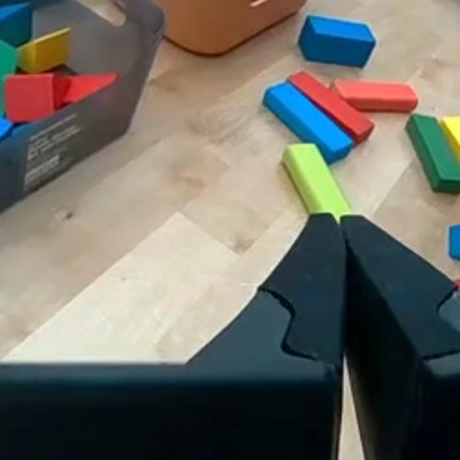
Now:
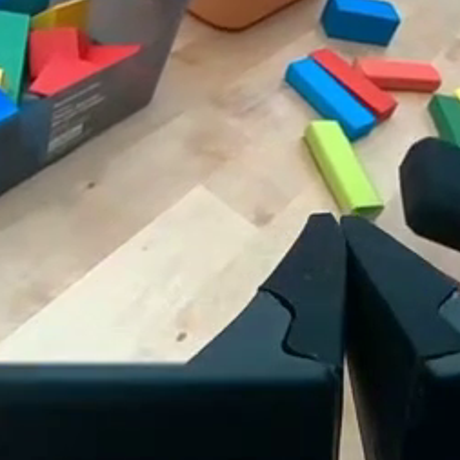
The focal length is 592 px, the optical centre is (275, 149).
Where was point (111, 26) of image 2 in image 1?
[88, 56]
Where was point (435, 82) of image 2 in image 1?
[412, 102]
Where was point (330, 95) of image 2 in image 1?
[307, 118]
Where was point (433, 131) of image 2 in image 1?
[410, 151]
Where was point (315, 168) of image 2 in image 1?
[294, 191]
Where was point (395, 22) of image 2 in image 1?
[371, 44]
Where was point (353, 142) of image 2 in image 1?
[331, 165]
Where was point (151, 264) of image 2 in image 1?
[130, 294]
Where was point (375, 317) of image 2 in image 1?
on the gripper
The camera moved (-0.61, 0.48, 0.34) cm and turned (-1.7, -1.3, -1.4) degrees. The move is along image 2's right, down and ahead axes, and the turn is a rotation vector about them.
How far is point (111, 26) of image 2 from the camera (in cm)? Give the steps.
In image 1: (88, 56)
Lens distortion: small
Without the rotation = (88, 56) rotated by (1.7, 1.3, 1.4) degrees = (104, 34)
Disparity in y = 34 − 26 = 8 px, too small to triangulate
Depth ≈ 39.9 cm
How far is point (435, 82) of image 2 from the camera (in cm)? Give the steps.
In image 1: (412, 102)
Lens distortion: small
Without the rotation = (412, 102) rotated by (1.7, 1.3, 1.4) degrees = (428, 88)
Disparity in x = 428 − 435 = -7 px, too small to triangulate
Depth ≈ 49.0 cm
